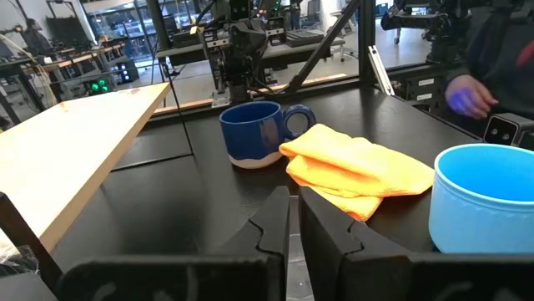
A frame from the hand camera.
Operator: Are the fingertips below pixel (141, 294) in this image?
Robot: No.
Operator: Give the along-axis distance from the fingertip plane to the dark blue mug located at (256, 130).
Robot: 30.7 centimeters.
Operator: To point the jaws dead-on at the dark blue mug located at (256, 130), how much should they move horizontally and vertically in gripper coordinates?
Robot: Left by 3.1 centimeters / down by 5.5 centimeters.
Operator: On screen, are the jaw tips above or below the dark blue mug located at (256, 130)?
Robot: Below.
